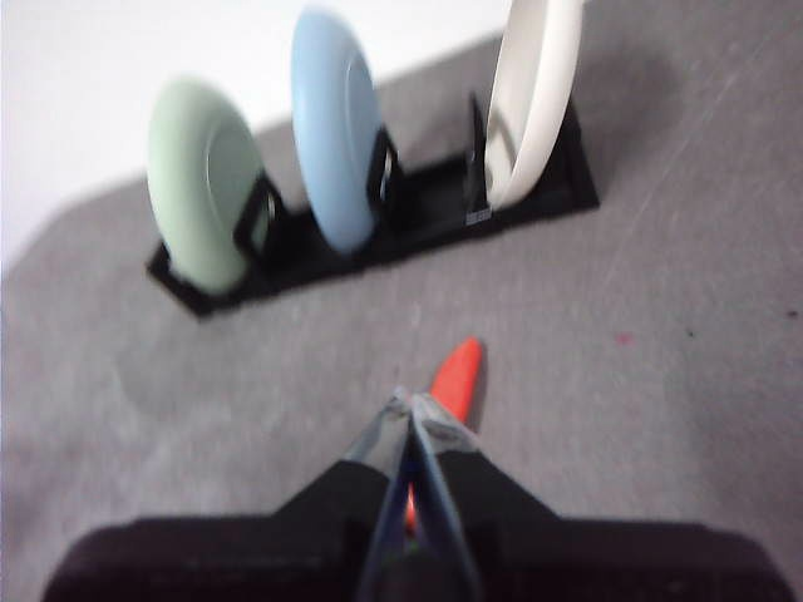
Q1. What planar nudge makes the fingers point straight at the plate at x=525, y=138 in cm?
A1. 7.7 to the right, then 3.6 up

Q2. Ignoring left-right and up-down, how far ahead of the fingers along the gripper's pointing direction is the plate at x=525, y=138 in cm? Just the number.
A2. 27.6

